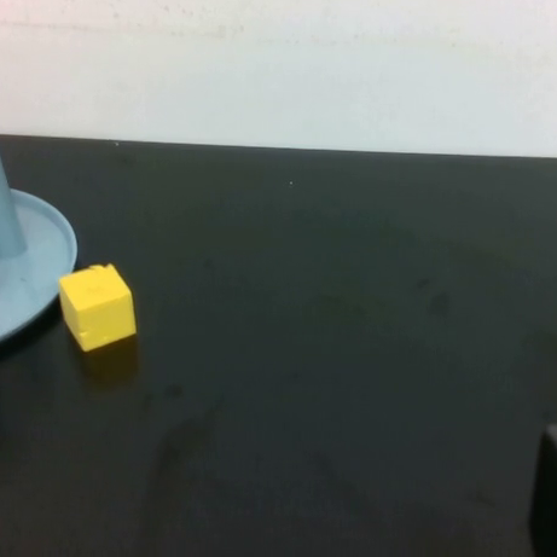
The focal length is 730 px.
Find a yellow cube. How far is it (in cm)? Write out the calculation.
Pixel: (97, 300)
Opposite edges: (85, 270), (111, 343)
Apparent size = √((111 - 85)² + (343 - 270)²) = 77 px
True size ≈ 4.1 cm
Depth = focal length × true size / apparent size = 730 × 4.1 / 77 = 38.9 cm
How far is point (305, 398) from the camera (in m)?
0.366
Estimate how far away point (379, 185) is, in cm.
51.6
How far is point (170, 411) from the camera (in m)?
0.352
